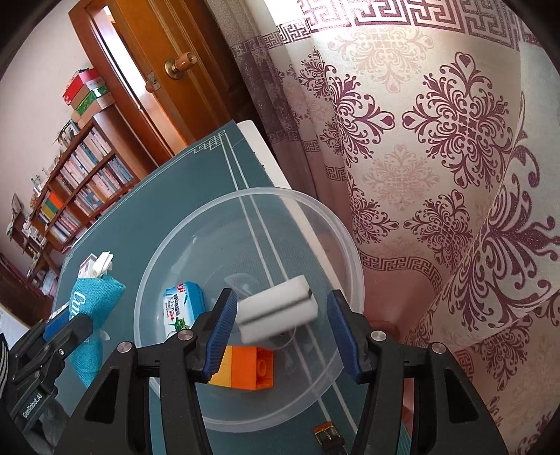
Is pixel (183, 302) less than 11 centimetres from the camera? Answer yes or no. no
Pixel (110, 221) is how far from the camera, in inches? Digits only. 16.9
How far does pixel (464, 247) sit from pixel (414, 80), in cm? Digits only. 20.3
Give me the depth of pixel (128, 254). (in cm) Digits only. 30.9
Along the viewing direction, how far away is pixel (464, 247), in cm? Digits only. 19.7
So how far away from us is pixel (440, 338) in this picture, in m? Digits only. 0.122
